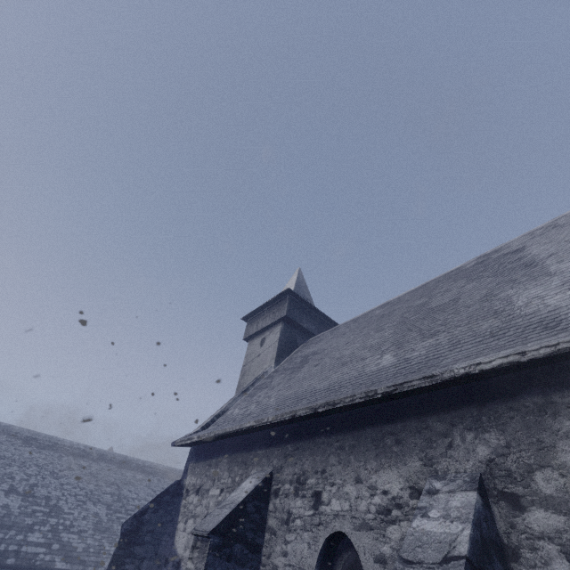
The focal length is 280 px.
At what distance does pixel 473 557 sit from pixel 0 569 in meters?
21.7

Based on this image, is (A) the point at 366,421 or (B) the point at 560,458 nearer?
(B) the point at 560,458

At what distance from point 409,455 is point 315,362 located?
5622 millimetres

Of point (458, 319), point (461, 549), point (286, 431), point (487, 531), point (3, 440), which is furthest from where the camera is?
point (3, 440)

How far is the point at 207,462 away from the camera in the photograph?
8.65 metres

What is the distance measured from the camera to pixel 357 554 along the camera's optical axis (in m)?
4.55

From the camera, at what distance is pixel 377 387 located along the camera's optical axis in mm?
4949

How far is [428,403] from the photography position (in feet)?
15.0

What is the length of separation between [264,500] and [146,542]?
15.9ft

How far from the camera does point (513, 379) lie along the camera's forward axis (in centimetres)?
388

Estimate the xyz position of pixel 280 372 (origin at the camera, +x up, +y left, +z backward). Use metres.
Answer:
(-3.59, 0.16, -11.67)

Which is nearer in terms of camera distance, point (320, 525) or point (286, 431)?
point (320, 525)

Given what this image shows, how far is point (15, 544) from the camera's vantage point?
14477 millimetres

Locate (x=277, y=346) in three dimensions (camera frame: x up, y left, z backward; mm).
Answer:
(-3046, 372, -14023)

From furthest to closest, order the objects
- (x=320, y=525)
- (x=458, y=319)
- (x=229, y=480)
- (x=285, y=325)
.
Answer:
(x=285, y=325)
(x=229, y=480)
(x=458, y=319)
(x=320, y=525)

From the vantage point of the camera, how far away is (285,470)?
6.12 m

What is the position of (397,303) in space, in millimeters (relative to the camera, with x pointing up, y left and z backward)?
(-694, -4280, -10828)

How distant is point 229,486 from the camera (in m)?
7.26

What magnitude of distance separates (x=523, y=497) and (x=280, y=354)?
1115 cm

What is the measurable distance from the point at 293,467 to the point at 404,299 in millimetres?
7152

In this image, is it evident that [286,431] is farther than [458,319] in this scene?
Yes

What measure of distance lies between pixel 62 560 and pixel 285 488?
59.2 ft

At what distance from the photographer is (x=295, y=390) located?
8.26 m
